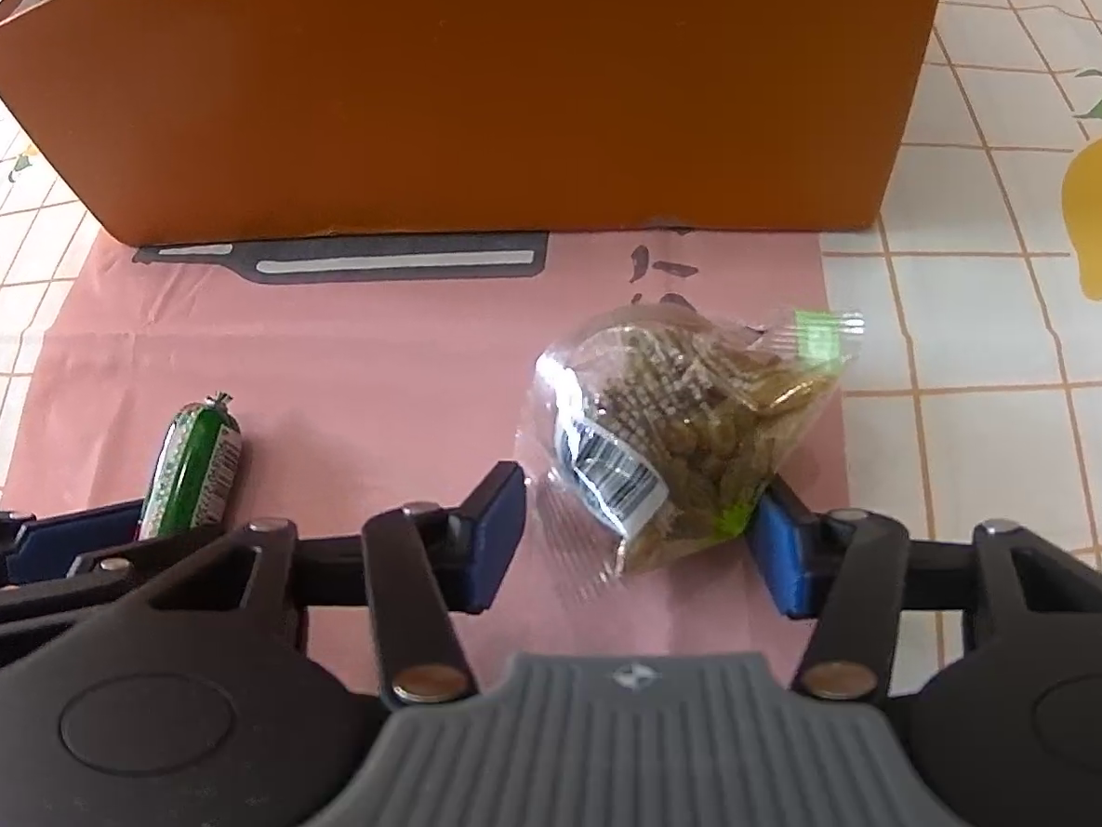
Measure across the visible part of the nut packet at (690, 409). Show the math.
Real size ≈ 4.5 cm
Endpoints: (685, 556), (694, 311)
Apparent size = √((694 − 685)² + (556 − 311)²) = 245 px
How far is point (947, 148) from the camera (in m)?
0.226
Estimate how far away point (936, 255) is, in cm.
20.3
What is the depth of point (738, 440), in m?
0.118
